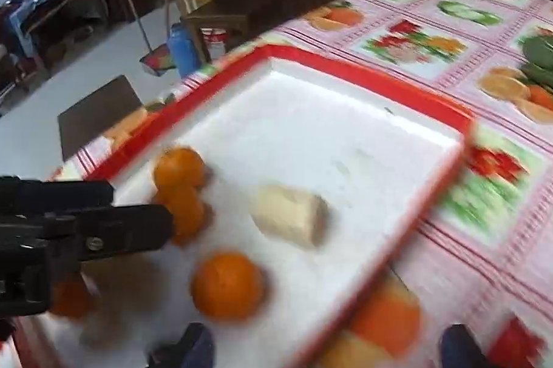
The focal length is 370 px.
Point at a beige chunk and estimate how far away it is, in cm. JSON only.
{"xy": [287, 213], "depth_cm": 19.2}
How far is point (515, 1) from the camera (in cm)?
38.6
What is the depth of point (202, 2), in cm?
172.5
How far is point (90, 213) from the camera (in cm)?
11.1
